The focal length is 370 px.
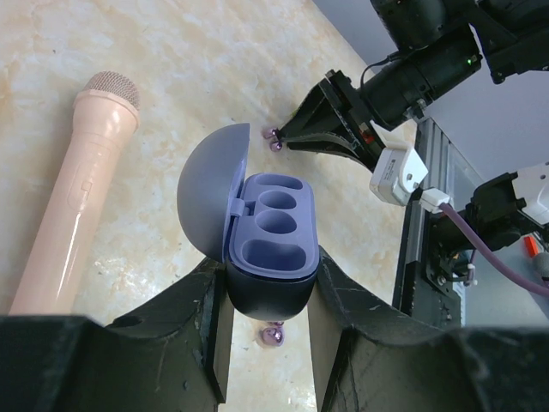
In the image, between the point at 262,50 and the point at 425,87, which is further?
the point at 262,50

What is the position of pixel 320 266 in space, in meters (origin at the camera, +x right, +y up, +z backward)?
(0.014, -0.019, -0.118)

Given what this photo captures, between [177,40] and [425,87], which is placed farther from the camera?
[177,40]

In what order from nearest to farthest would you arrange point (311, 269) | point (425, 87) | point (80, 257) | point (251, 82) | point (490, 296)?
point (311, 269)
point (80, 257)
point (425, 87)
point (251, 82)
point (490, 296)

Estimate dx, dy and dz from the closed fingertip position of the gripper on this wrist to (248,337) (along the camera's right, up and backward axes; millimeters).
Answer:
(-21, -98, -180)

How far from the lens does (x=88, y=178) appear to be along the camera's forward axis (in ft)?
0.840

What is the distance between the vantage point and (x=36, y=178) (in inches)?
10.39

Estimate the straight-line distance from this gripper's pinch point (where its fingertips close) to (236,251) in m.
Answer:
0.043

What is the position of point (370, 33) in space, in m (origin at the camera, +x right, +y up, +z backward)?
(0.181, 0.327, -0.704)

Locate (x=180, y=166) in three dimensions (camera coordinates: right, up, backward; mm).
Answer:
(-89, 38, -349)

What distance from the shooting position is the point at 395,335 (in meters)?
0.068

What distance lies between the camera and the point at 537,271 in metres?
0.850

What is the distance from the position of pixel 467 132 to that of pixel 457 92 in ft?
0.330

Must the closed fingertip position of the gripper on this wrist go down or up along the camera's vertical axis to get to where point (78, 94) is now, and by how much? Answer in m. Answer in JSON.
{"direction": "up", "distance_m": 0.104}

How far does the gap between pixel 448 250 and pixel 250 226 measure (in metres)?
0.558

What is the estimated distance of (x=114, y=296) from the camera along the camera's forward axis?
10.62 inches

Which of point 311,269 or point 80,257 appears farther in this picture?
point 80,257

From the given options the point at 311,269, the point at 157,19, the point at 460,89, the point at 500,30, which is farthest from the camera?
the point at 460,89

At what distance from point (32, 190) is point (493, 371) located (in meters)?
0.298

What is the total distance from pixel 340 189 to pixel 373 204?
7.0 centimetres

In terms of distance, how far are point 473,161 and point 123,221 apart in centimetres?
81.3

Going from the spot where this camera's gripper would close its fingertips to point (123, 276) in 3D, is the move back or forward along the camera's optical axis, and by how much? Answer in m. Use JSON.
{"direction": "forward", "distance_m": 0.130}

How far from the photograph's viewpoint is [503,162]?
83.1 cm

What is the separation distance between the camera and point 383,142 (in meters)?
0.352

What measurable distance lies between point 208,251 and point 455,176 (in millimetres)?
774

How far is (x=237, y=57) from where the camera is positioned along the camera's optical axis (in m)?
0.463

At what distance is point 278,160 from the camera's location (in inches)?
17.42
